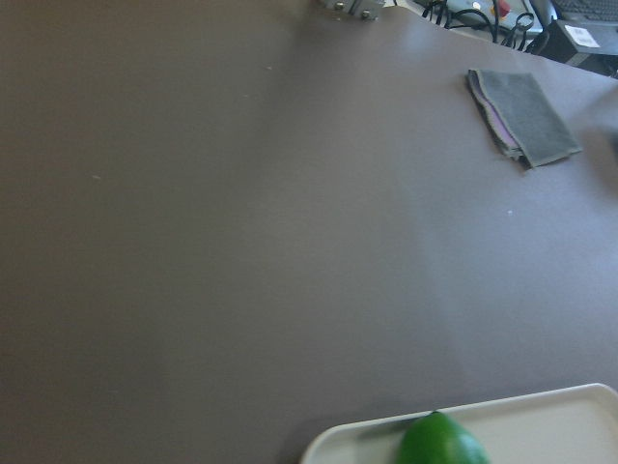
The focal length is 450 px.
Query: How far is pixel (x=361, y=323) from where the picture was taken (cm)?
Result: 30 centimeters.
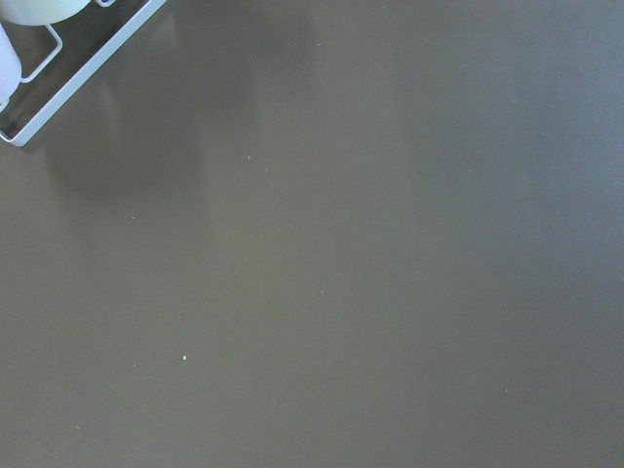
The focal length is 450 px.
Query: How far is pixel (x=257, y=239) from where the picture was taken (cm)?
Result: 36 centimeters.
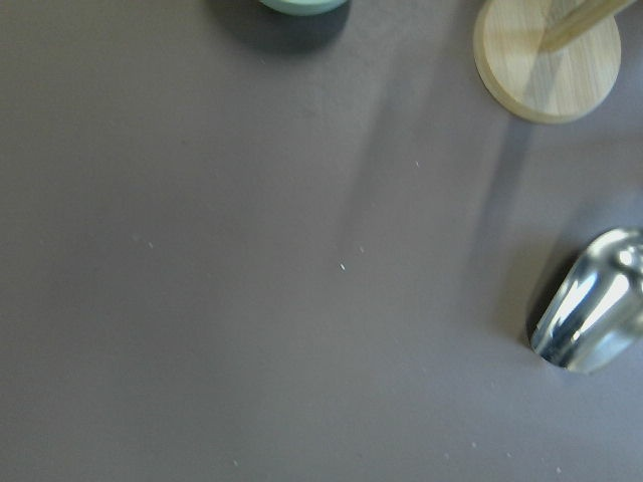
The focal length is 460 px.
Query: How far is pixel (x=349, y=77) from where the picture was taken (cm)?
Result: 43 centimeters.
